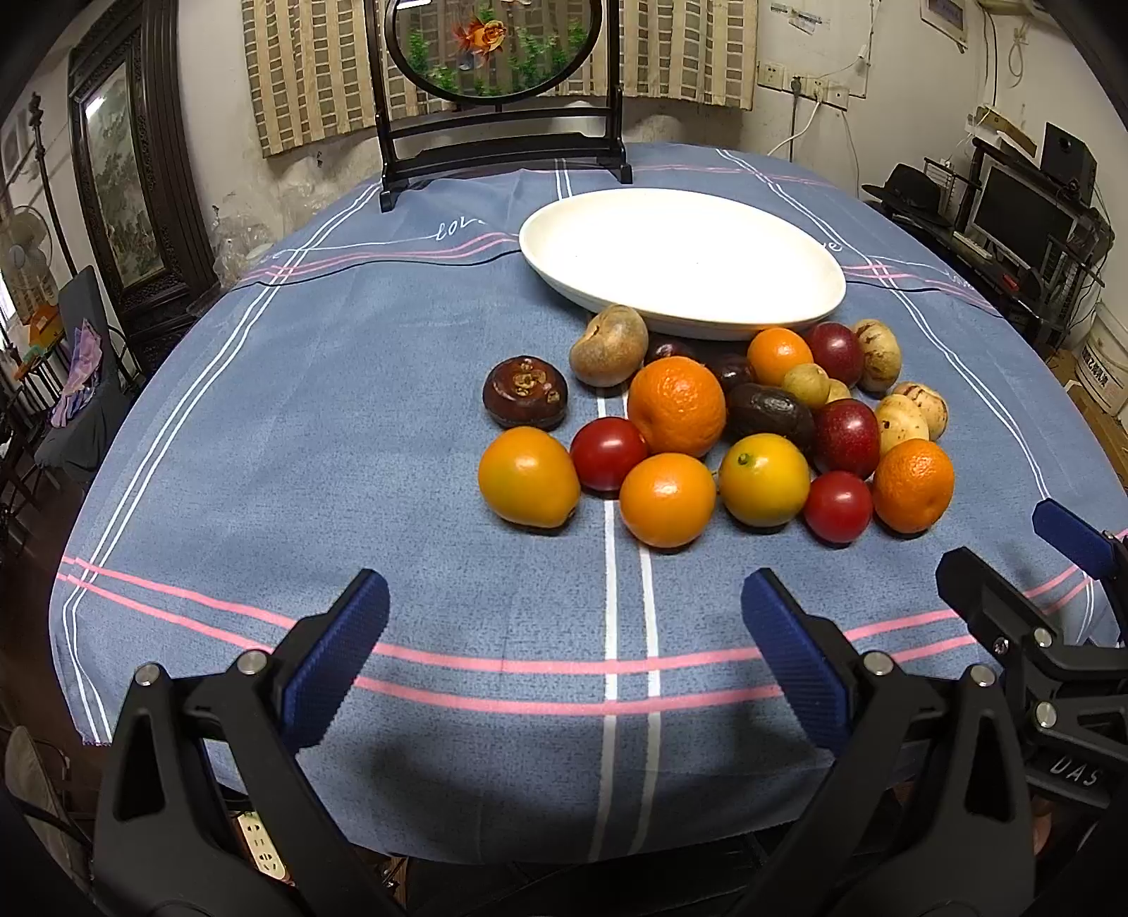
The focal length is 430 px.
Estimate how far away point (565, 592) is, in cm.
15.0
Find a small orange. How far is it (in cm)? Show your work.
Position in the image: (675, 405)
Edge pixels: (628, 401), (725, 409)
Size in pixels = sqrt((725 - 628)^2 + (409 - 401)^2) = 97 px
Physical size: about 4.2 cm
Distance = focal length * physical size / size in pixels = 430 * 4.2 / 97 = 18.6 cm
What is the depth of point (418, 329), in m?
0.276
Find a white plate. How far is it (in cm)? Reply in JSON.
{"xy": [718, 269], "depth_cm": 31.7}
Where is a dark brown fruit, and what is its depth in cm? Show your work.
Position in the image: (526, 389)
Edge pixels: (483, 390), (567, 393)
Size in pixels = sqrt((567 - 483)^2 + (393 - 390)^2) = 84 px
Physical size: about 4.0 cm
Distance = focal length * physical size / size in pixels = 430 * 4.0 / 84 = 20.5 cm
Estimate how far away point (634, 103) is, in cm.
94.5
